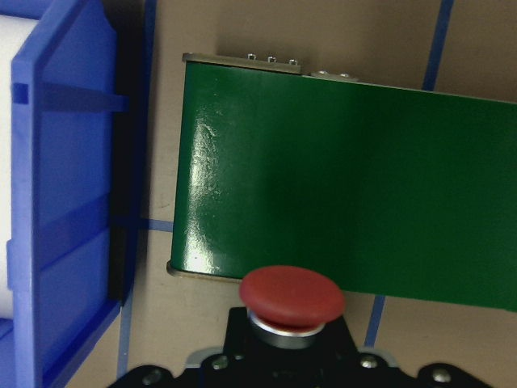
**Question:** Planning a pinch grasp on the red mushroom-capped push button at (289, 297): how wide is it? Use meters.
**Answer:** 0.036 m.

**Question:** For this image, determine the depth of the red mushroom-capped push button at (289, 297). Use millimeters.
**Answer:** 125 mm.

